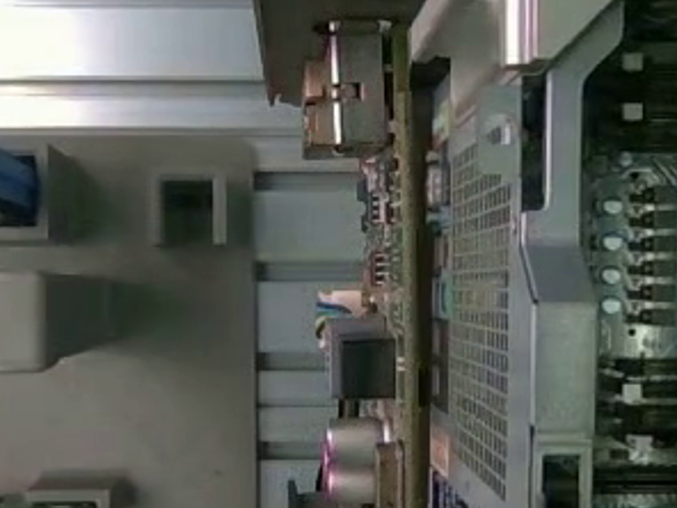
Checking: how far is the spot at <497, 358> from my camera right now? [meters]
approx. 0.272 m

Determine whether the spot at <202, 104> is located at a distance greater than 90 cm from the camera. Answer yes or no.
no

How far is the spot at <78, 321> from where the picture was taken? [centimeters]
approx. 31.1 cm

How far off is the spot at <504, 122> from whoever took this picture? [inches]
approx. 9.9 in

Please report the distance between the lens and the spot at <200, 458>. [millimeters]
approx. 387 mm

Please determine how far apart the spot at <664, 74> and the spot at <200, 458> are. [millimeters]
approx. 256 mm

